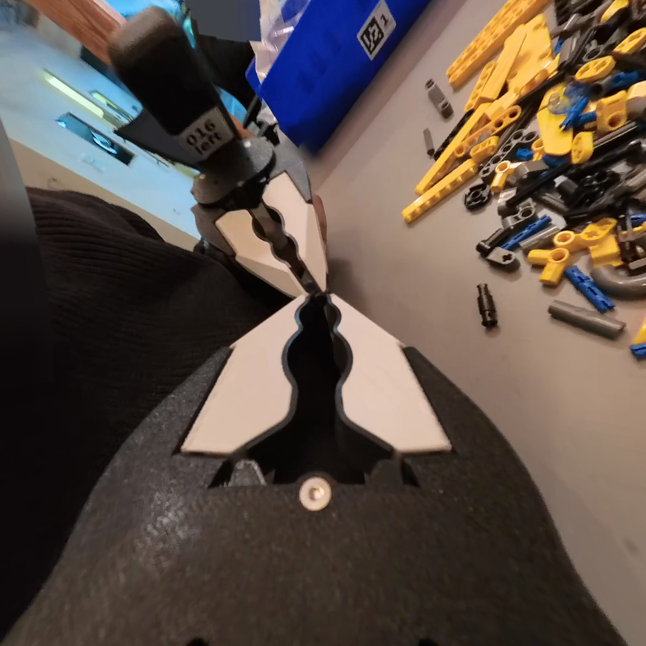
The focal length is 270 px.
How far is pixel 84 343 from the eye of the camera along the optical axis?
16.8cm

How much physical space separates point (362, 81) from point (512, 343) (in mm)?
378

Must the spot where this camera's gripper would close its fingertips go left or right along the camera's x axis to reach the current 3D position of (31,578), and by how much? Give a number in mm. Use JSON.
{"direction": "left", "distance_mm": 123}

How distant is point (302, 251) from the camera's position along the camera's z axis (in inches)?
6.60

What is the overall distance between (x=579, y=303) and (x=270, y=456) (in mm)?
144

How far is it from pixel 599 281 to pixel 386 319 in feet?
0.35

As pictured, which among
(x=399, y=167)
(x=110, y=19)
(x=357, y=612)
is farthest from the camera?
(x=110, y=19)

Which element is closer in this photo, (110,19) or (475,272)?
(475,272)

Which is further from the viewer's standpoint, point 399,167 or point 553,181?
point 399,167

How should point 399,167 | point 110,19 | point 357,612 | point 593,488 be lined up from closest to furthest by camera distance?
point 357,612 < point 593,488 < point 399,167 < point 110,19

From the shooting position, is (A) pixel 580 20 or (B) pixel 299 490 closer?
(B) pixel 299 490

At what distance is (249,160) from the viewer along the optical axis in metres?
0.21

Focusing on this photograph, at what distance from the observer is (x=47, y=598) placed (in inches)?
1.72

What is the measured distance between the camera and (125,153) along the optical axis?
3927 millimetres

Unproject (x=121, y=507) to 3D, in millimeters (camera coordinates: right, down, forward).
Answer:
(-40, 36, 54)

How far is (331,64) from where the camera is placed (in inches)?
12.46

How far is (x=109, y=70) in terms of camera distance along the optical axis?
396.4cm

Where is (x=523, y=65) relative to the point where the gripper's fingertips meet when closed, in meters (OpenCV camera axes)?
(0.131, -0.154, 0.024)

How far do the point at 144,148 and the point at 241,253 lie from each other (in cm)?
103.9

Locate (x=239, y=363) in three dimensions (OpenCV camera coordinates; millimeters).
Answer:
(-28, 13, 89)

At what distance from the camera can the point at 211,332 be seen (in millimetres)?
213

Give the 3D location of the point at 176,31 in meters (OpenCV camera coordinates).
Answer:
(-0.078, -0.156, 0.145)

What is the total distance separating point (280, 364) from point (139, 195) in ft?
15.24

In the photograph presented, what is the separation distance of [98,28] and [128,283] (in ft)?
5.99

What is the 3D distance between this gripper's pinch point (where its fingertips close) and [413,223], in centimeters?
11.0

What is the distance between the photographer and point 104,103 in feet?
12.86

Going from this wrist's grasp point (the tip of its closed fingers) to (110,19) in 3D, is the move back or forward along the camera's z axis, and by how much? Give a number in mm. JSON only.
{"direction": "forward", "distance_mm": 1040}
